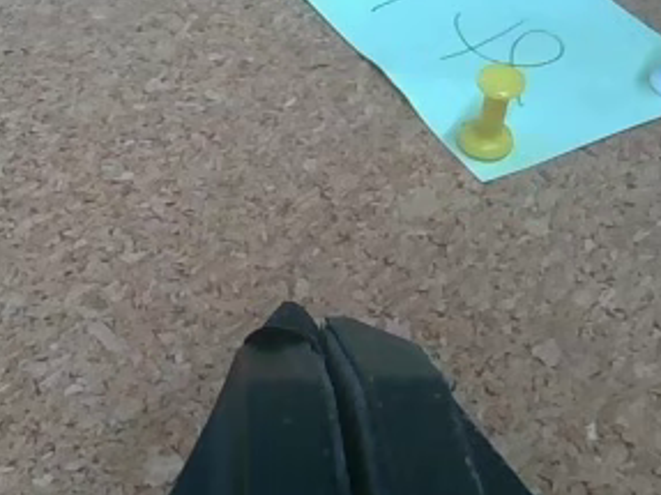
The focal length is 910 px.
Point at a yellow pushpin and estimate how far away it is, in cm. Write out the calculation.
Position in the image: (487, 141)
Opposite edges: (481, 160), (500, 65)
Span in the image = sqrt((500 - 481)**2 + (160 - 65)**2) = 97 px
Real span ~ 1.4 cm
Distance from the camera = focal length * real span / span in the image = 910 * 1.4 / 97 = 13.1 cm
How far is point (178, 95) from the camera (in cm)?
14.0
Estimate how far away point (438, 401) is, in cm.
8.0
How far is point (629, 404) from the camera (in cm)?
10.4
